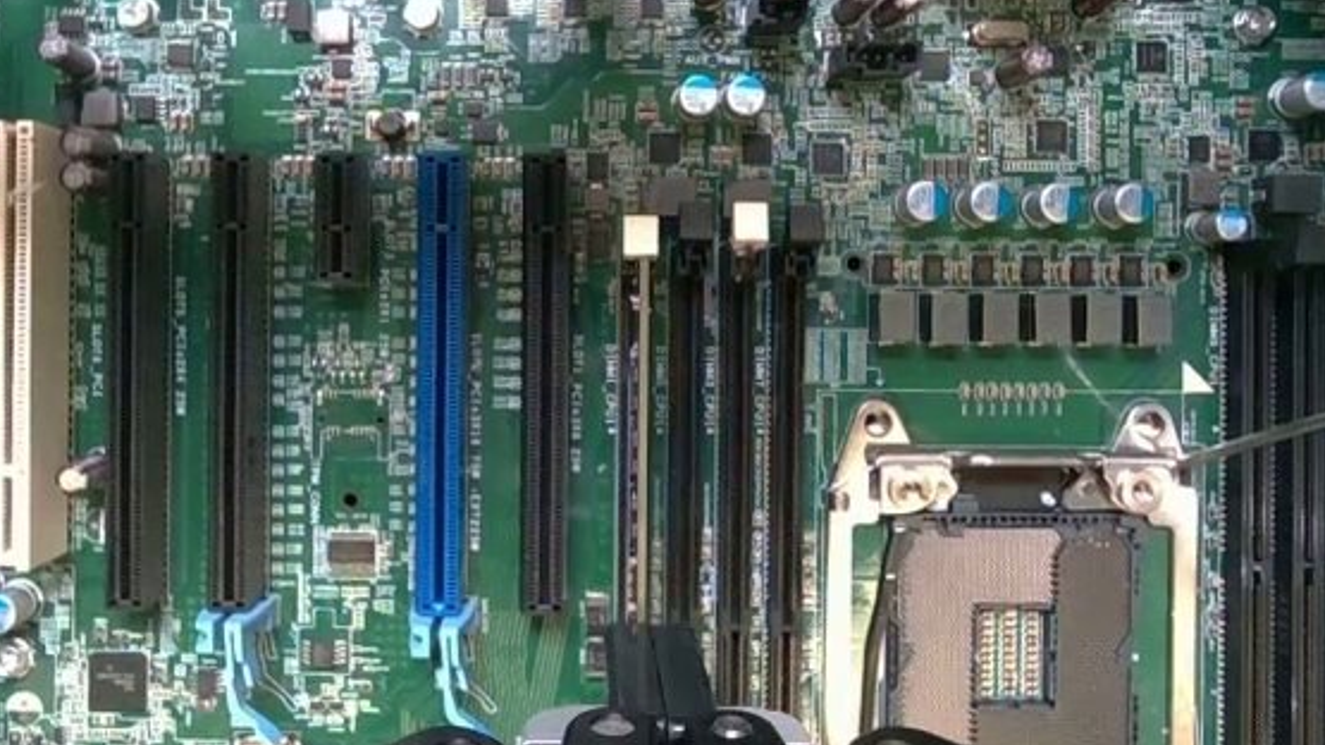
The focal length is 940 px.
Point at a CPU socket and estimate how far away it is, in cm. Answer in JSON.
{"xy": [1022, 612], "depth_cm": 19.1}
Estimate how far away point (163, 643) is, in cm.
19.1
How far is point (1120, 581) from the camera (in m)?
0.19
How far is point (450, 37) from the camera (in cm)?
19.3
